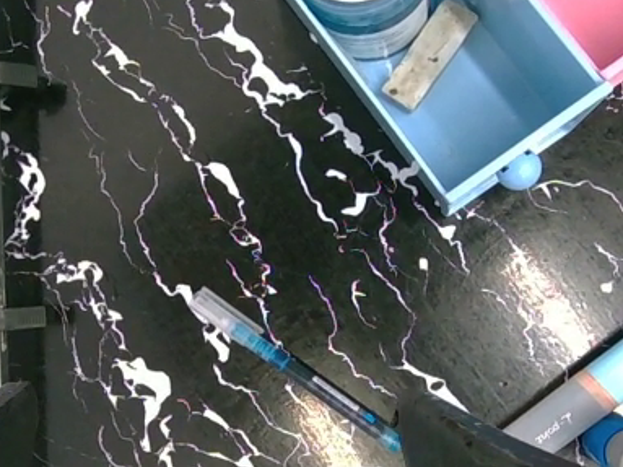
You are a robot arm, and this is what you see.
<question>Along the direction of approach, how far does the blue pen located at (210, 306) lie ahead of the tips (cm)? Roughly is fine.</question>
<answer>About 16 cm.</answer>
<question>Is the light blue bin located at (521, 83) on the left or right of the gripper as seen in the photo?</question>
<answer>Right.</answer>
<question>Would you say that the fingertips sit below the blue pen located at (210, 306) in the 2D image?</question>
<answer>Yes.</answer>
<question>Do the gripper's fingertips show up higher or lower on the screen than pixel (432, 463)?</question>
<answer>Higher.</answer>
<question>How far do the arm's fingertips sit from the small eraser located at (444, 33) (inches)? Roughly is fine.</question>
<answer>About 10 in.</answer>
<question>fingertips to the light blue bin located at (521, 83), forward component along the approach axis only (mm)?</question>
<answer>About 216 mm.</answer>
